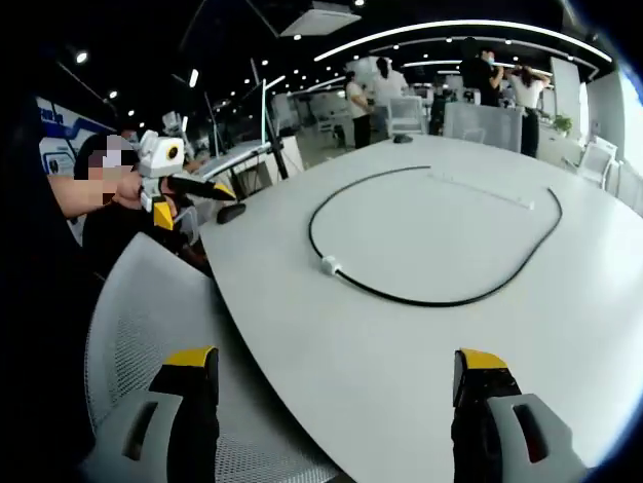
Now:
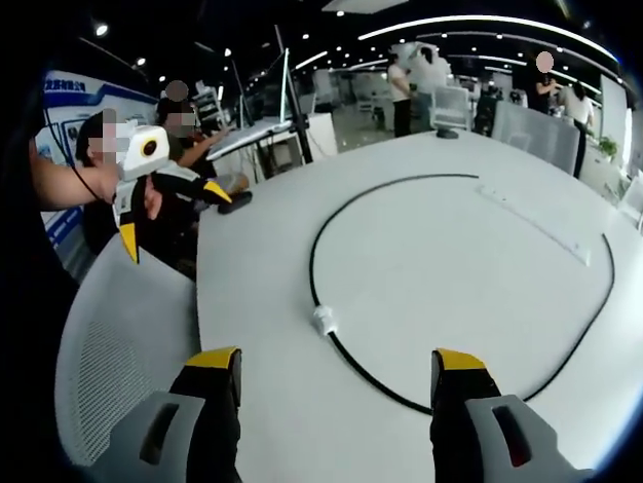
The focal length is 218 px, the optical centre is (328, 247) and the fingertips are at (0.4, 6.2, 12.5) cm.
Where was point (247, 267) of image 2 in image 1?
[256, 250]
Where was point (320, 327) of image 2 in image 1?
[328, 270]
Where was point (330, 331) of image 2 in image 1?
[336, 269]
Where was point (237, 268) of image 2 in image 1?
[248, 253]
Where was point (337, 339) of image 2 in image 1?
[343, 273]
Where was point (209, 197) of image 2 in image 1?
[218, 196]
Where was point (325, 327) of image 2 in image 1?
[332, 268]
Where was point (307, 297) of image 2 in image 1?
[312, 256]
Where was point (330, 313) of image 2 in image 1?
[333, 258]
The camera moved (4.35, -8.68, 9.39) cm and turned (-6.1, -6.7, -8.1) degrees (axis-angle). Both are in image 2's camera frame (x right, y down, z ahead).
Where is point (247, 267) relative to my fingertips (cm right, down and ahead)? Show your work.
Match in image 1: (256, 250)
Lens distortion: small
Corrected for the turn = (256, 250) rotated by (6.1, 6.7, 8.1) degrees = (285, 219)
Shift in y = 219 - 267 = -48 px
Pixels from centre = 219 - 247 = -28 px
Depth = (focal length · move down - pixels from centre · move ahead) / shift = (218 · (-8.68) - (-28) · 9.39) / (-48) = (-1892.24 - (-262.92)) / (-48) = -1629.32 / (-48) = 33.9 cm
Right of the camera ≈ -13.4 cm
Down from the camera ≈ 3.3 cm
From the fingertips = (right, down, depth) - fingertips = (-13.4, 3.3, 33.9) - (0.4, 6.2, 12.5) = (-13.8, -2.9, 21.4) cm
Is that point where the fingertips would close? no
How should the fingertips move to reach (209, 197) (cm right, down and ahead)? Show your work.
Match in image 1: (218, 196)
Lens distortion: too large to triangulate
Depth by eye ≈ 27.3 cm
Right of the camera ≈ -17.1 cm
Down from the camera ≈ -7.1 cm
From the fingertips = (right, down, depth) - fingertips = (-17.1, -7.1, 27.3) - (0.4, 6.2, 12.5) = (-17.5, -13.3, 14.8) cm
Is that point where the fingertips would close? no
